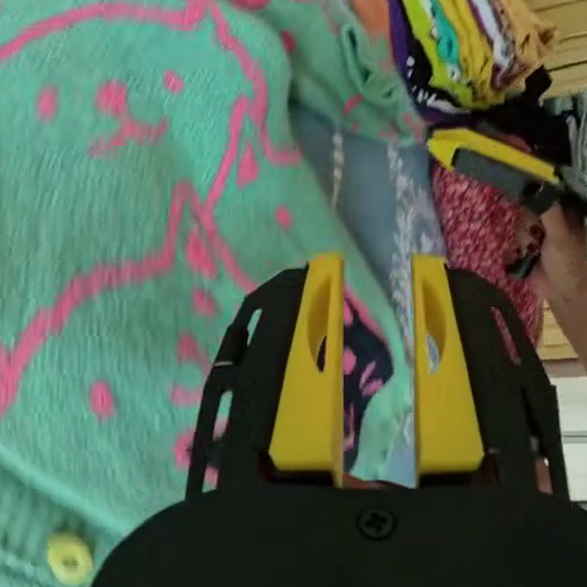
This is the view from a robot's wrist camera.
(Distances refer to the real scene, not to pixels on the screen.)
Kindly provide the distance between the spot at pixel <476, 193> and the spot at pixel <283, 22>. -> 38.0 cm
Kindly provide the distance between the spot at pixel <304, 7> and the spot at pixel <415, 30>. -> 19.2 cm
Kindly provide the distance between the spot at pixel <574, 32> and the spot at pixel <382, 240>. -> 145.9 cm
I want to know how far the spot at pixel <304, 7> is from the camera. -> 31.6 cm
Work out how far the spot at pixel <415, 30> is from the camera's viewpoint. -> 38.5 cm
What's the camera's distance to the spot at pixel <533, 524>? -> 4.0 cm
